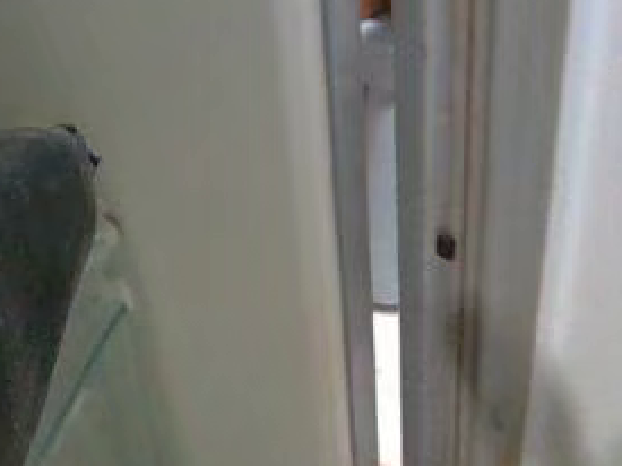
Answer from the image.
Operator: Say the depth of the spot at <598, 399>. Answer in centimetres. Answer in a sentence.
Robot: The estimated depth of the spot at <598, 399> from the camera is 27.1 centimetres.
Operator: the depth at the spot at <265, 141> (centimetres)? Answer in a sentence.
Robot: The z-distance from the camera to the spot at <265, 141> is 25.3 centimetres.
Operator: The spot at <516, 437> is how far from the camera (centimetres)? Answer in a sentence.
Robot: From where the picture was taken, the spot at <516, 437> is about 30.7 centimetres away.
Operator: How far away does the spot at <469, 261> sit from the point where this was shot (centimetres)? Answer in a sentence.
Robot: Relative to the camera, the spot at <469, 261> sits at a depth of 26.0 centimetres.
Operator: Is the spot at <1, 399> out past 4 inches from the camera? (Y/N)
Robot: N.
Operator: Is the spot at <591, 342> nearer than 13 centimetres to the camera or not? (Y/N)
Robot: N.
